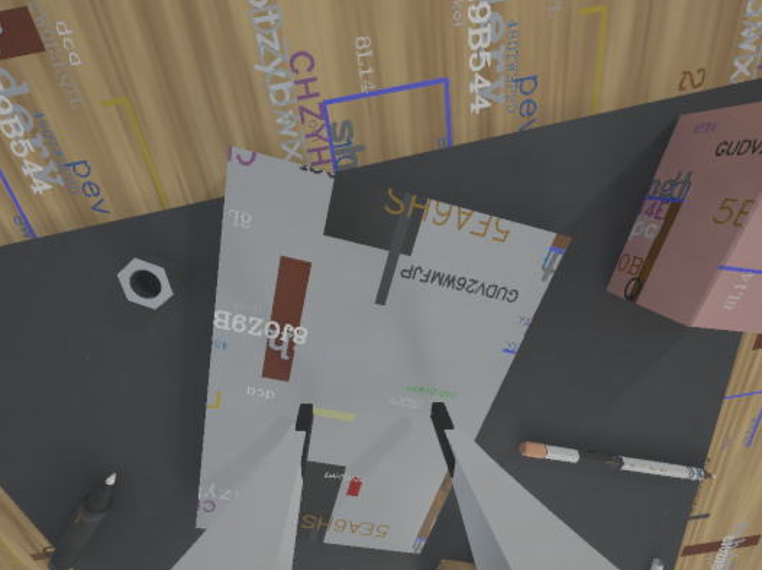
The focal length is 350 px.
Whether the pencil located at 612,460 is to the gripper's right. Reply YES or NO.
YES

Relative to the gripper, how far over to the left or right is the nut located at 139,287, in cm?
left 10.0 centimetres

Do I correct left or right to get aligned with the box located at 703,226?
right

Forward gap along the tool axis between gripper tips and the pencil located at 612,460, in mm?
approx. 21 millimetres

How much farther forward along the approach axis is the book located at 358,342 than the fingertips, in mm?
approx. 8 millimetres

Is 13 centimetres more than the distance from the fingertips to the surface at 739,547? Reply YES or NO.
NO

